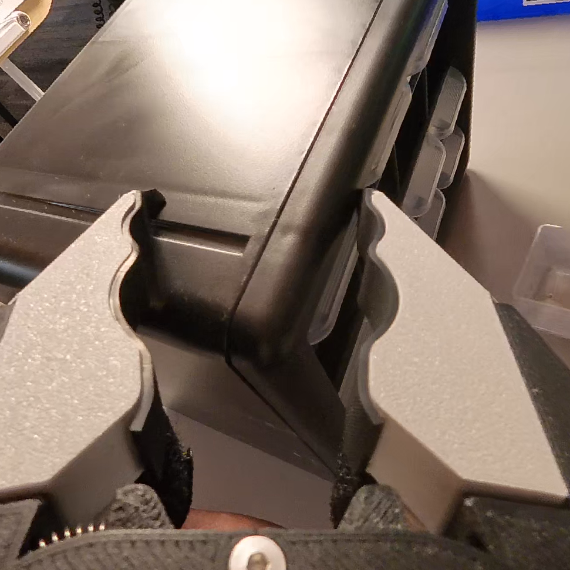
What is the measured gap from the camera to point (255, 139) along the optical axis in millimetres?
150

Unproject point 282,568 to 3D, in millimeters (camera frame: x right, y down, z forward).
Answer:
(-1, 30, 54)

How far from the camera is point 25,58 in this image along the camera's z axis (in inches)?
108.13

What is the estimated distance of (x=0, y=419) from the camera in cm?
7.0

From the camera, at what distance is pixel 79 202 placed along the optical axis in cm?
15.7

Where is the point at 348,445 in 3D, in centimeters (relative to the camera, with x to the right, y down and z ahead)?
(1.1, 2.7, 8.5)

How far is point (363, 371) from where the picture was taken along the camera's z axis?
0.08 meters

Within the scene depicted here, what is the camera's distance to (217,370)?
0.436 feet

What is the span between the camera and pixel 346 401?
7.96 inches

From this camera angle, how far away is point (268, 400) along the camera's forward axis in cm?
13.8

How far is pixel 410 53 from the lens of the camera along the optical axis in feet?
0.54
